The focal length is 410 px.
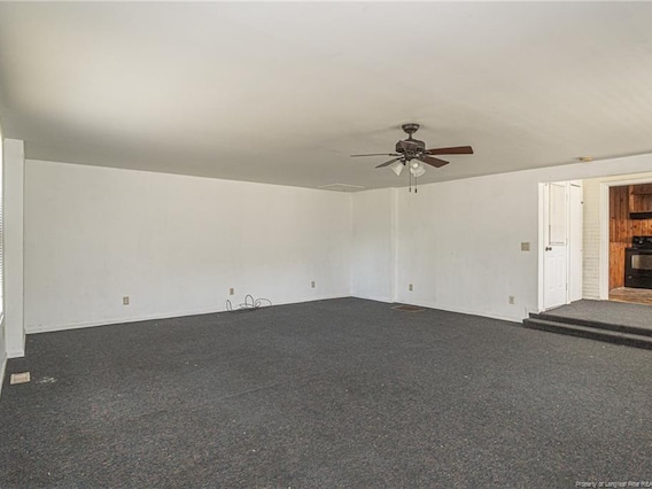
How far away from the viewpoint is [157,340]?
5117 mm

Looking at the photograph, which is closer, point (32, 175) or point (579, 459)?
point (579, 459)

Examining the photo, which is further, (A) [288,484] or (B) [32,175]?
(B) [32,175]

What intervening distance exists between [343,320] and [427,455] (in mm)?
3902

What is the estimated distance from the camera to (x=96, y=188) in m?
5.93

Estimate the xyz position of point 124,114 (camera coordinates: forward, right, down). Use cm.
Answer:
(349, -171, -110)

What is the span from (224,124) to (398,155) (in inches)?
77.5

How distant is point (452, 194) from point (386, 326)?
2762 mm

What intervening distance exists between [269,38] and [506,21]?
1191 millimetres

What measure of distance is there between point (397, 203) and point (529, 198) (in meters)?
2.56

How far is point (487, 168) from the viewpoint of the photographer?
595cm

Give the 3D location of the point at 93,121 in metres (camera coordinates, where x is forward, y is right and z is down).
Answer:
(3.71, -2.09, -1.11)

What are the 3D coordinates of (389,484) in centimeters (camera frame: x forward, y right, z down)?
(213, 33, 126)

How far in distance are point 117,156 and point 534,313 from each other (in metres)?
6.17

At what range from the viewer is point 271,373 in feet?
12.7

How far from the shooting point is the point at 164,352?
4.57m

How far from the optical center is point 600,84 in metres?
2.79

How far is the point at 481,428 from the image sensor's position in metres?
2.73

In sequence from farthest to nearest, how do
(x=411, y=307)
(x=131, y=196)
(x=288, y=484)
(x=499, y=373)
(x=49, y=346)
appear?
(x=411, y=307) → (x=131, y=196) → (x=49, y=346) → (x=499, y=373) → (x=288, y=484)

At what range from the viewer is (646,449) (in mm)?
2454

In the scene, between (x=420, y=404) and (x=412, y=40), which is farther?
(x=420, y=404)

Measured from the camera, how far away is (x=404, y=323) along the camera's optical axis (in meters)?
6.12

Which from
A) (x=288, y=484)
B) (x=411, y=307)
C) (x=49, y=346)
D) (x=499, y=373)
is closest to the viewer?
(x=288, y=484)
